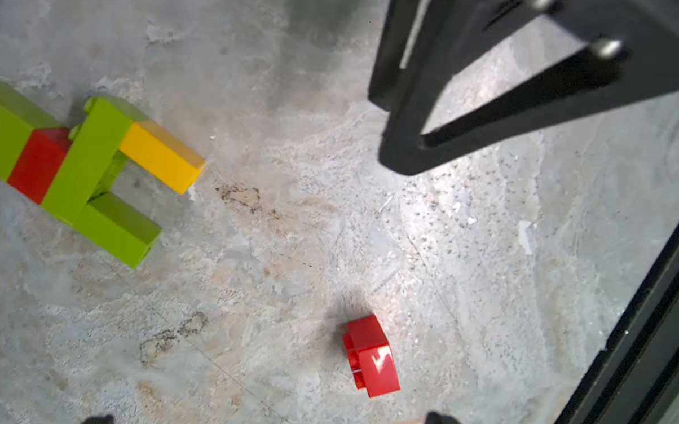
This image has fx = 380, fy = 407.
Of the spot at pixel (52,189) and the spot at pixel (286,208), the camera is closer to the spot at pixel (52,189).
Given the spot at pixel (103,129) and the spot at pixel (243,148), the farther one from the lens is the spot at pixel (243,148).
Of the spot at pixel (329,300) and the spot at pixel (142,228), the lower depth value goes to the spot at pixel (142,228).
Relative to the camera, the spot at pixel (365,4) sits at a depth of 20.7 cm.
